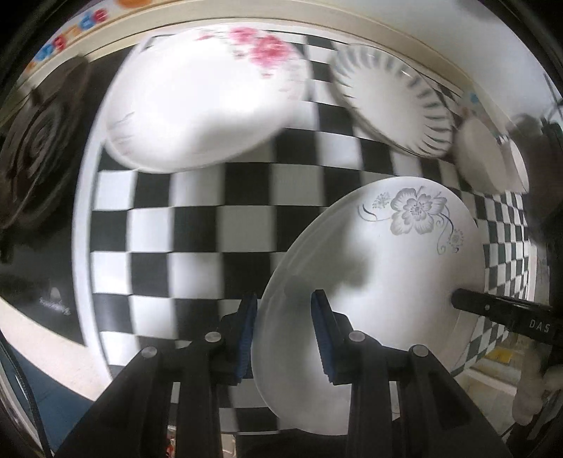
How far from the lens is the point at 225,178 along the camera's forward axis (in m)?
0.203

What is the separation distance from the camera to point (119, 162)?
0.584ft

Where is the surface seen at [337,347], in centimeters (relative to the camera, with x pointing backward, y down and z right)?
(-7.5, 4.3, 2.1)

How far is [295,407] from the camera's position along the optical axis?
12.2 centimetres

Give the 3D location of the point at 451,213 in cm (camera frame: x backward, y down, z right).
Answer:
(-13.0, -2.0, 13.2)

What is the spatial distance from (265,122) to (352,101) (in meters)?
0.123

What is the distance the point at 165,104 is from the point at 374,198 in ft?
0.826

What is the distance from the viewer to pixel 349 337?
7.8 centimetres

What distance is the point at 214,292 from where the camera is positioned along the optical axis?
0.643ft

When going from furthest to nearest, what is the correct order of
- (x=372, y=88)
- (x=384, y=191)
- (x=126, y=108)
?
(x=372, y=88)
(x=126, y=108)
(x=384, y=191)

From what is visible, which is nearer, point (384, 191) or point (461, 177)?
point (384, 191)

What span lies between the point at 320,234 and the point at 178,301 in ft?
0.513

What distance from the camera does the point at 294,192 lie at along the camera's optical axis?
0.212 m

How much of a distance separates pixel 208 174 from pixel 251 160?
0.046 metres

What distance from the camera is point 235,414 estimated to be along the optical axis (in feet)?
0.617

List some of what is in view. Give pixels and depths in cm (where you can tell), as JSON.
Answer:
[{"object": "black-and-white checkered cloth", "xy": [197, 233], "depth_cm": 19.6}, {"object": "grey-striped fluted plate", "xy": [391, 109], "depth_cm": 23.9}, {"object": "black gas stove", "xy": [32, 166]}, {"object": "grey flower", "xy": [417, 211], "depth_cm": 13.7}]

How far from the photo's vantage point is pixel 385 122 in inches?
9.27

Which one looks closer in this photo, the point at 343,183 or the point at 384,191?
the point at 384,191
